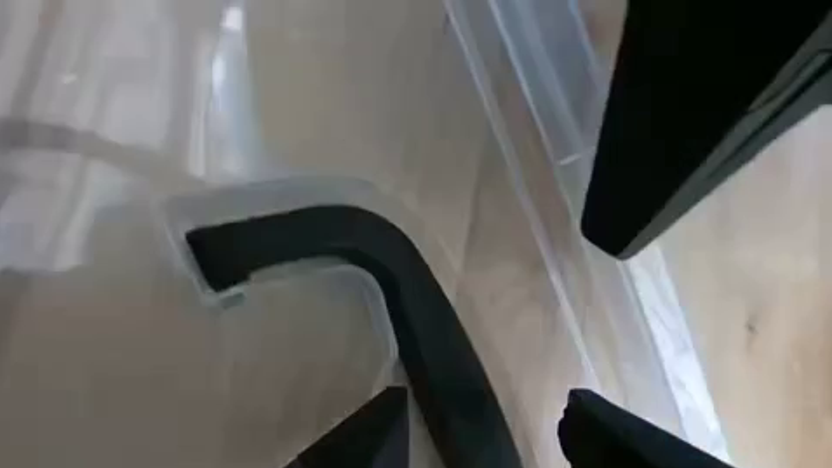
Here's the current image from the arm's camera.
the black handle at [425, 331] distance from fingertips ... 2 cm
